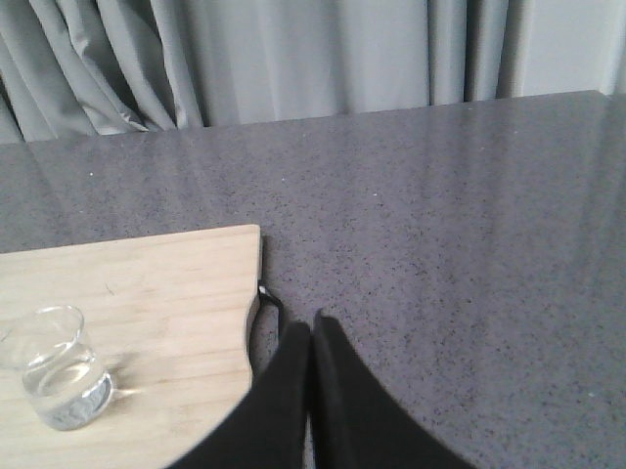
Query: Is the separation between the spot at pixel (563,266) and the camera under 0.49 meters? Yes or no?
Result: yes
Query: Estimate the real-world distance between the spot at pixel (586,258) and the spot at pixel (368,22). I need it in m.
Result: 0.430 meters
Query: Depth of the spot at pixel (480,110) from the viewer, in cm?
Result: 67.8 centimeters
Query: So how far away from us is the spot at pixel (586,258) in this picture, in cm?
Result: 39.9 centimeters
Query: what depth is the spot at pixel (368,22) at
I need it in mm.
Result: 662 millimeters
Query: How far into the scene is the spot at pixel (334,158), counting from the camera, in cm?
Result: 60.3 centimeters
